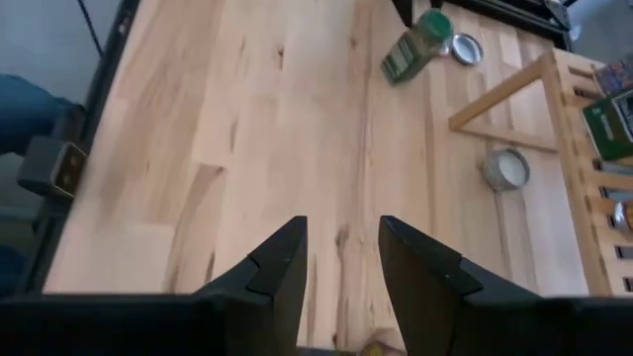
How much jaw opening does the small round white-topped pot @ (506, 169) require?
6.7 cm
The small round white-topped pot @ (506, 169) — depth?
45.4 cm
